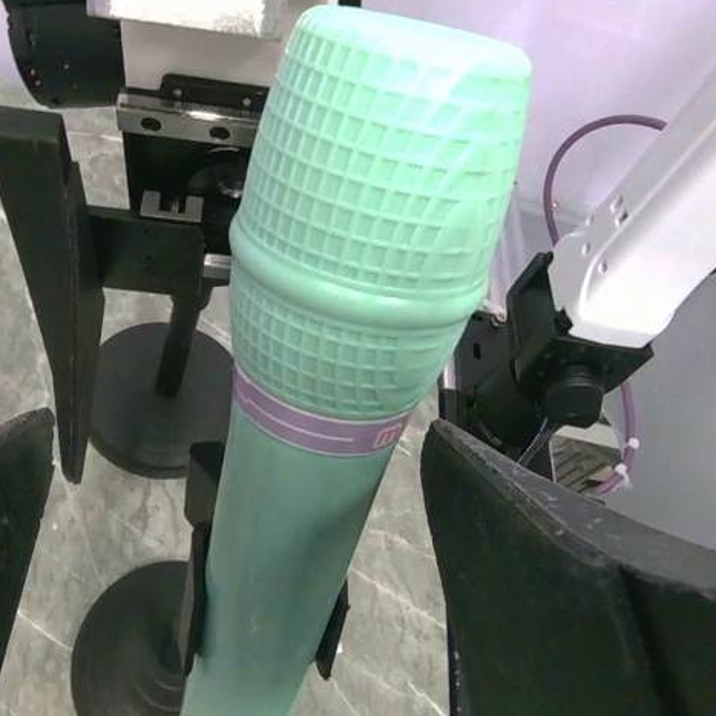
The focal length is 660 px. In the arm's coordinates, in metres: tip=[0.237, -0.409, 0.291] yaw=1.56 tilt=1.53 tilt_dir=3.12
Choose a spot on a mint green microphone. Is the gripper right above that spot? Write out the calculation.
Mint green microphone: at (388, 137)
Where the gripper would land: (152, 665)
Gap right in the picture ≈ 0.007 m
Gap up in the picture ≈ 0.003 m
Picture right, in the arm's axes = (cos(yaw), sin(yaw)) = (cos(1.56), sin(1.56)) = (0.011, 1.000)
Picture up, in the arm's axes = (-sin(yaw), cos(yaw)) = (-1.000, 0.011)
Move = gap right · picture right + gap up · picture up = 0.007 · (0.011, 1.000) + 0.003 · (-1.000, 0.011) = (-0.003, 0.007) m
Goal = tip + move = (0.237, -0.409) + (-0.003, 0.007) = (0.234, -0.402) m
Distance to move = √((-0.003)² + 0.007²) = 0.008 m
Lined up (within 0.02 m)? 0.008 < 0.02, so yes
